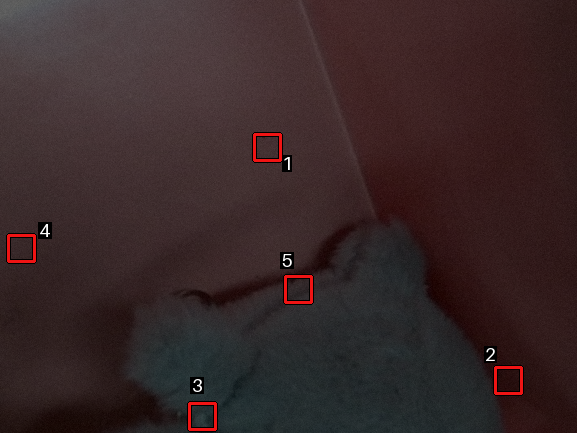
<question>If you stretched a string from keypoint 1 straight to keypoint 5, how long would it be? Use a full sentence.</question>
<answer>distance from keypoint 1 to keypoint 5 is roughly 4.0cm</answer>
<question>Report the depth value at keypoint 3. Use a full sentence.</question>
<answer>Keypoint 3 appears at a camera distance of 14.0cm.</answer>
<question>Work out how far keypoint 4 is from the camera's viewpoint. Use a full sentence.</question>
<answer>Measured from the camera, keypoint 4 is 16.0cm away.</answer>
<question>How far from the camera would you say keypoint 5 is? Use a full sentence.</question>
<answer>Keypoint 5 has a depth from the camera of 16.1cm.</answer>
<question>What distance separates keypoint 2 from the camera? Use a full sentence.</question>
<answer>Keypoint 2 sits 15.7cm from the camera.</answer>
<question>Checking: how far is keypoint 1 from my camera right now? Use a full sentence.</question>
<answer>The image puts keypoint 1 at a depth of 17.3cm.</answer>
